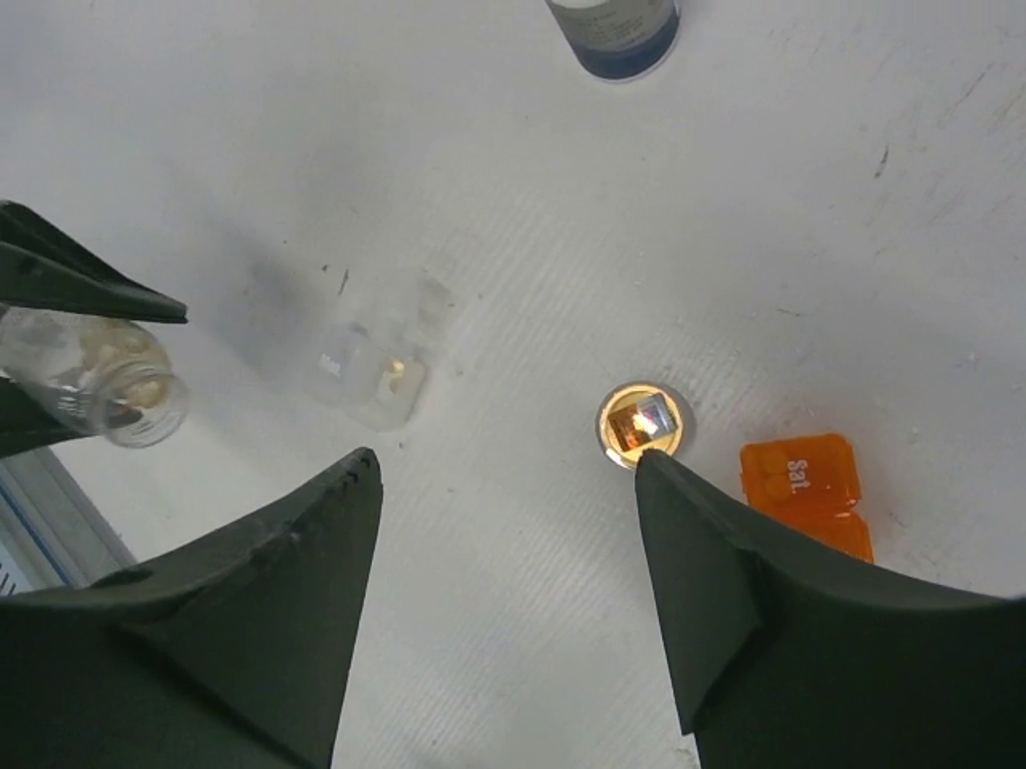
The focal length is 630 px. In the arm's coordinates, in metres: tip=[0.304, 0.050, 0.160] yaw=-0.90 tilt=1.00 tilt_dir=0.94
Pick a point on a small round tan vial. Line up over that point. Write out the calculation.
Small round tan vial: at (643, 415)
Where the gripper would land: (628, 448)
Gap right in the picture ≈ 0.007 m
Gap up in the picture ≈ 0.015 m
Picture right, in the arm's axes = (cos(yaw), sin(yaw)) = (cos(-0.90), sin(-0.90)) = (0.622, -0.783)
Picture up, in the arm's axes = (-sin(yaw), cos(yaw)) = (0.783, 0.622)
Move = gap right * picture right + gap up * picture up = 0.007 * (0.622, -0.783) + 0.015 * (0.783, 0.622) = (0.016, 0.004) m
Target = tip + move = (0.304, 0.050) + (0.016, 0.004) = (0.320, 0.054) m
Distance to move = sqrt(0.016^2 + 0.004^2) = 0.016 m
Lined up before the move (within 0.02 m)? 0.016 < 0.02, so yes
